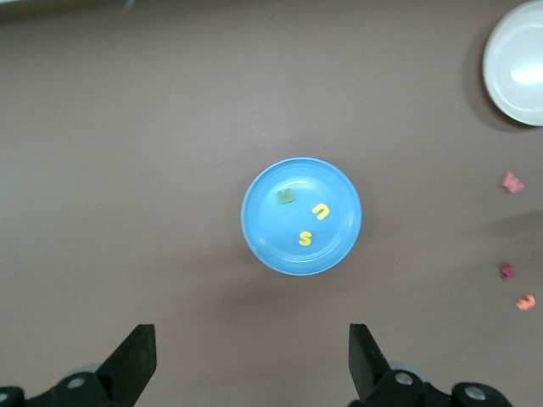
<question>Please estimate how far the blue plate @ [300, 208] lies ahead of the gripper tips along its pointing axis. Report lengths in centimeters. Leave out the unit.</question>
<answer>40.2</answer>
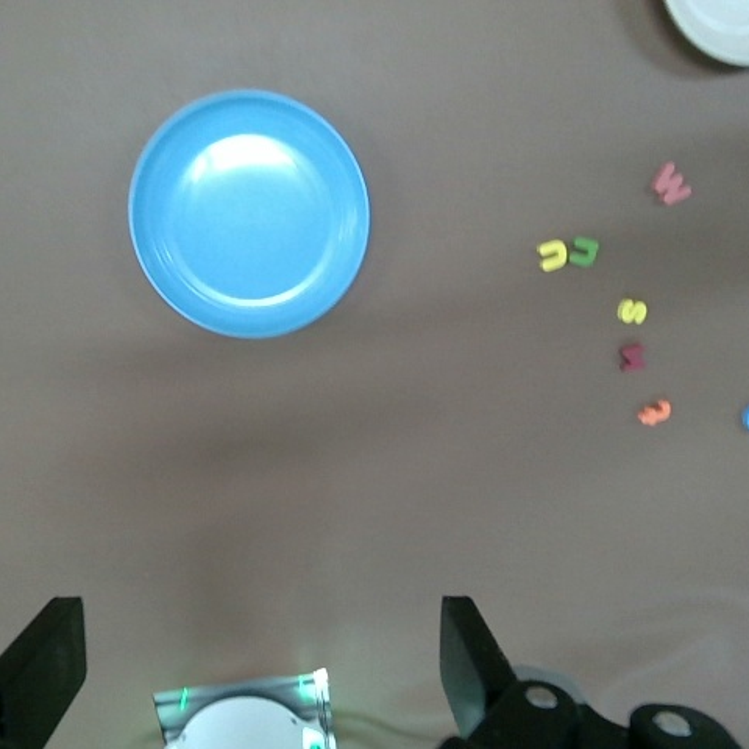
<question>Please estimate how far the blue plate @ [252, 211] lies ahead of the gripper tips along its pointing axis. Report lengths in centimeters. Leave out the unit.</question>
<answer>36.8</answer>
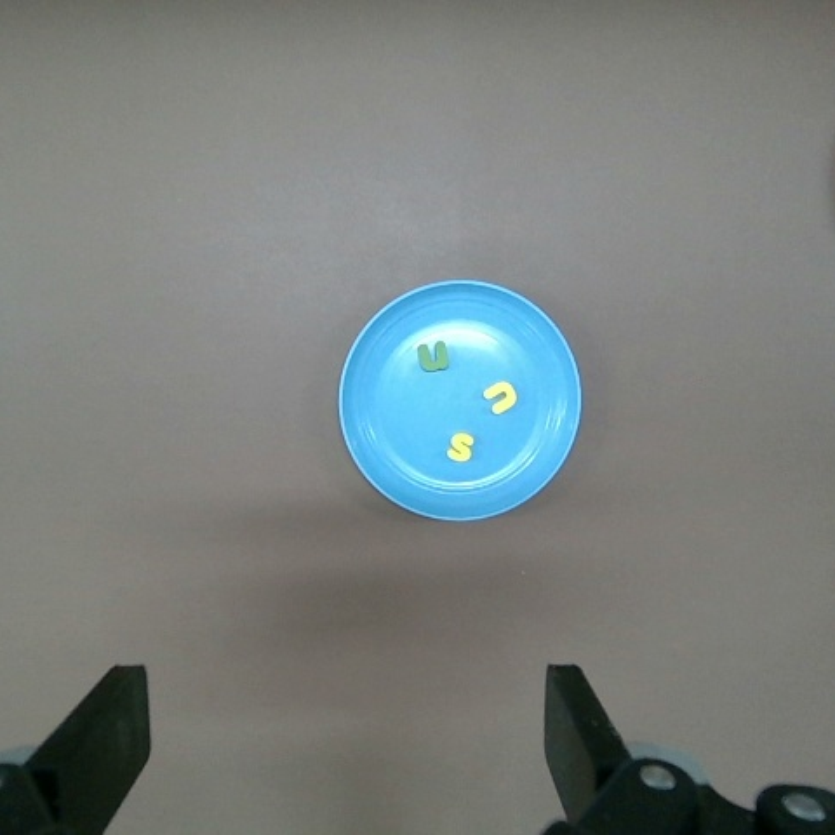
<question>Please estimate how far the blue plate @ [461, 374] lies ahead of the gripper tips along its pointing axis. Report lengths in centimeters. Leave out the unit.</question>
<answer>41.2</answer>
